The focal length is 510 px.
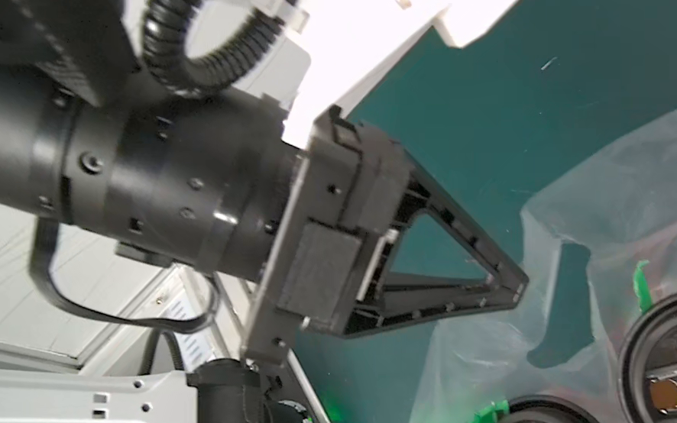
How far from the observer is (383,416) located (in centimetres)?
49.0

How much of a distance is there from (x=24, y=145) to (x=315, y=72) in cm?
8.7

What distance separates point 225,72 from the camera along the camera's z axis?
0.565 ft

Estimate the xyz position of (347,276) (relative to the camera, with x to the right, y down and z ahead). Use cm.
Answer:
(0.4, 2.1, 17.5)

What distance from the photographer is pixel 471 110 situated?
0.596 meters

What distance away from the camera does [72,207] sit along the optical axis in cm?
18.5

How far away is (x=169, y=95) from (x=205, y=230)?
0.132ft

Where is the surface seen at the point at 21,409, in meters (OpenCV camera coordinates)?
(-0.196, 0.120, 0.355)

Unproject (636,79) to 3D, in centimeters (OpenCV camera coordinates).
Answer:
(30.3, -12.6, 49.6)

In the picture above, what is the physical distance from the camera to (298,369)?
0.571 m

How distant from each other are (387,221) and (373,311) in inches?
1.61

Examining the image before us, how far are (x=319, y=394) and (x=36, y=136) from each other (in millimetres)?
430

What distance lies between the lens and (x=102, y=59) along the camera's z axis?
0.155m

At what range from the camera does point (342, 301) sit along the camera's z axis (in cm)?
17.8

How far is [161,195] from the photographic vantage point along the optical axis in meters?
0.180

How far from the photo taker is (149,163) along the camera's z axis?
0.581ft

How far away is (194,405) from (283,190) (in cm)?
30.1

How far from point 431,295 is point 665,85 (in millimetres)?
424
